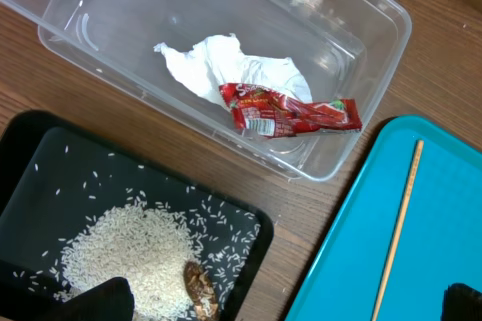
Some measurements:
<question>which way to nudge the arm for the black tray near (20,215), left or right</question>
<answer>Left</answer>
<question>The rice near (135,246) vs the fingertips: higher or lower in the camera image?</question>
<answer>Higher</answer>
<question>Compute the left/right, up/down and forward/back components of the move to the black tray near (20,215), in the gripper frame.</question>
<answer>Left 10.7 inches, then down 4.1 inches, then forward 8.1 inches</answer>
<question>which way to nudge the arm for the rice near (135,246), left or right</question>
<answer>Left</answer>
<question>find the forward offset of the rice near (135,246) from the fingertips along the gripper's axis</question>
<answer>About 8.2 inches</answer>
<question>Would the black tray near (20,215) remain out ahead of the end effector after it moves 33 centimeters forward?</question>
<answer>No</answer>
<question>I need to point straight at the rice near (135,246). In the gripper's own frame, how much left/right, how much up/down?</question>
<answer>Left 6.5 inches, then down 5.6 inches</answer>
